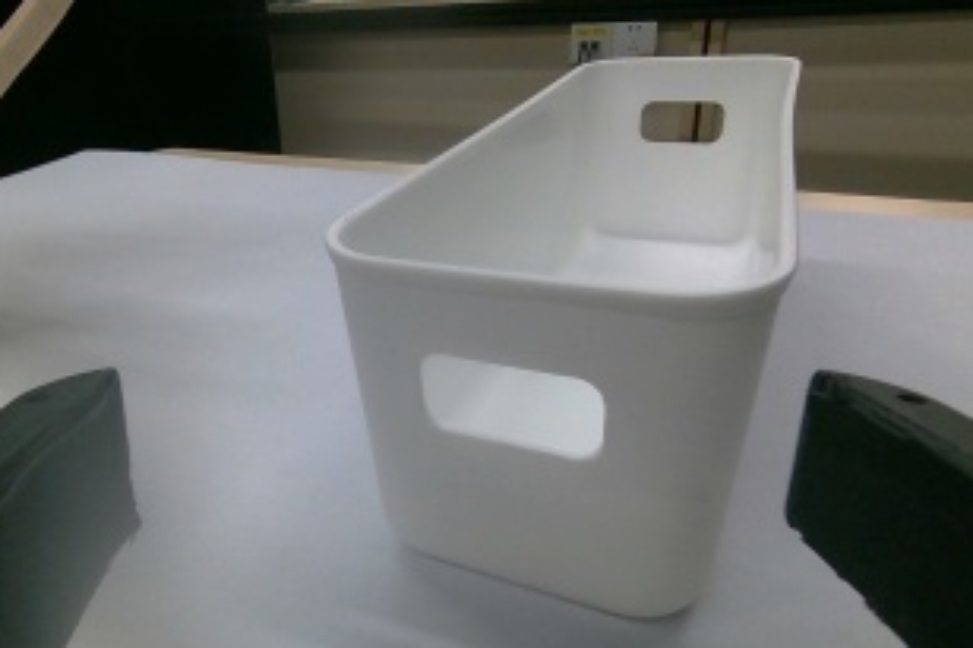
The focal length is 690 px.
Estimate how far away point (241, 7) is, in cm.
137.9
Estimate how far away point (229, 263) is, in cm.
41.3
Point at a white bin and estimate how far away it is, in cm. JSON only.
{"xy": [579, 374], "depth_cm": 13.6}
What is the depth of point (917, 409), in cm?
7.8
